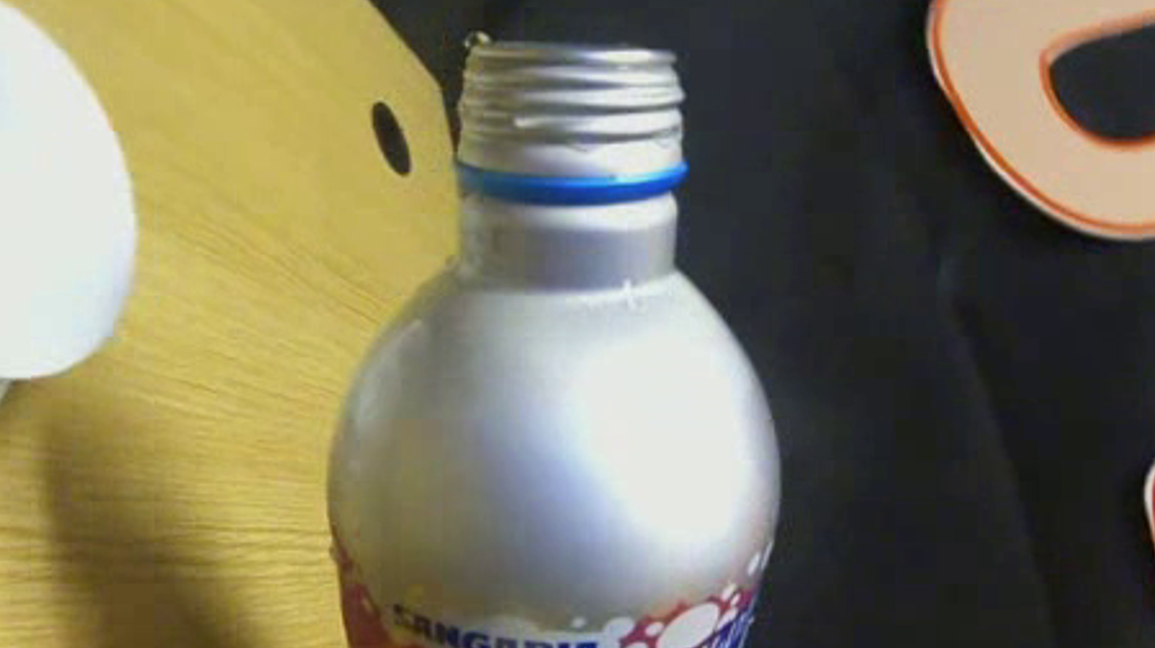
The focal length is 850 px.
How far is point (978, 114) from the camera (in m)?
0.455
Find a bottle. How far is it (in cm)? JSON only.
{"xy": [554, 453], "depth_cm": 9.2}
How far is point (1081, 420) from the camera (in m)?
0.455
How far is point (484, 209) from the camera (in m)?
0.094
